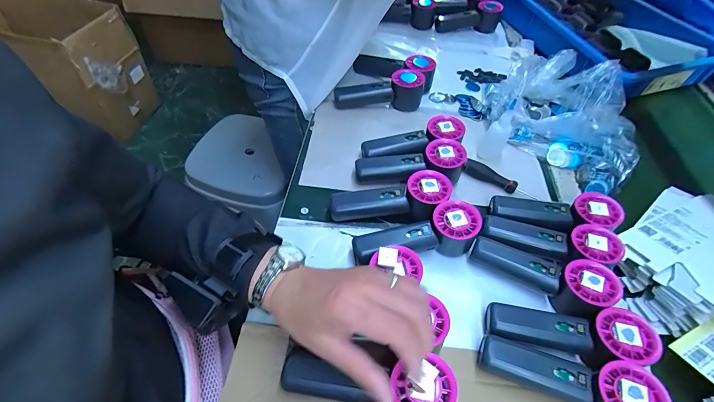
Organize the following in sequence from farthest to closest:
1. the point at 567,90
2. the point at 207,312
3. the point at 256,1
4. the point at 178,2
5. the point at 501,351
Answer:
1. the point at 178,2
2. the point at 567,90
3. the point at 256,1
4. the point at 501,351
5. the point at 207,312

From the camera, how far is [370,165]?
1.634 feet

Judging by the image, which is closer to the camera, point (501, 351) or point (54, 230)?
point (54, 230)

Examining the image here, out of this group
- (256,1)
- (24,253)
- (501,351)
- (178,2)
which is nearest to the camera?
(24,253)

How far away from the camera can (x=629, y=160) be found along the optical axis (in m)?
0.56

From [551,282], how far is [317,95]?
0.49 meters

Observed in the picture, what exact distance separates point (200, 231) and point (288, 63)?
13.83 inches

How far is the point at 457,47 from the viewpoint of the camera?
2.647 ft

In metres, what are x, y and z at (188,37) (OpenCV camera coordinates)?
(-0.878, -0.854, 1.845)

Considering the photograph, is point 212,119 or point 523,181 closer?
point 523,181

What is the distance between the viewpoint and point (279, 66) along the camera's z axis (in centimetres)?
58.2

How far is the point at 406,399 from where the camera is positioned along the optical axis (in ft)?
0.98

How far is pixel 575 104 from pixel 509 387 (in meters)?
0.51

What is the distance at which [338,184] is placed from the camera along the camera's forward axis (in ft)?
1.66

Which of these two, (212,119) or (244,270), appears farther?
(212,119)

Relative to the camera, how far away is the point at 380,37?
0.79 meters

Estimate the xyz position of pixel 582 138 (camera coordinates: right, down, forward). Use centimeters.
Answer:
(37.9, -10.4, 57.4)

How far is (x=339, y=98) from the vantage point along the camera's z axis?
60.9cm

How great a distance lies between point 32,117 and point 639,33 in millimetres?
1201

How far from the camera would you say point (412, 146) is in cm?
51.2

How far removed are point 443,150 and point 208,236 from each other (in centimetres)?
32.8

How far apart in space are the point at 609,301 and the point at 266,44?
58.8cm

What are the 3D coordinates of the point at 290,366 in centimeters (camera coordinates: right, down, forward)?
(-6.2, 15.4, 32.0)
